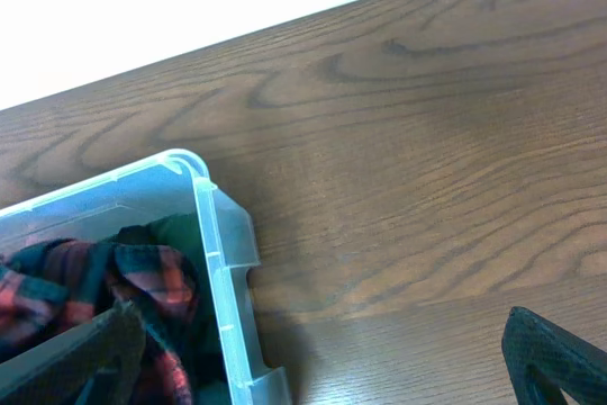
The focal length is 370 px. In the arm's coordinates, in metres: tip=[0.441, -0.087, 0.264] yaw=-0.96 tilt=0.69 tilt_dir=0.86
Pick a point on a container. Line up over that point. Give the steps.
Container: at (232, 304)
Spot straight below the gripper: (378, 303)
Error right in the picture ~ -0.098 m
Error up in the picture ~ 0.001 m
Picture right, in the arm's axes = (cos(yaw), sin(yaw)) = (cos(-0.96), sin(-0.96)) = (0.574, -0.819)
Picture up, in the arm's axes = (-sin(yaw), cos(yaw)) = (0.819, 0.574)
Move = error right * picture right + error up * picture up = -0.098 * (0.574, -0.819) + 0.001 * (0.819, 0.574) = (-0.055, 0.081) m
New position = tip + move = (0.441, -0.087) + (-0.055, 0.081) = (0.386, -0.006) m
Distance to move = sqrt((-0.055)**2 + 0.081**2) = 0.098 m
Lined up to begin with (within 0.02 m)? 0.098 >= 0.02, so no
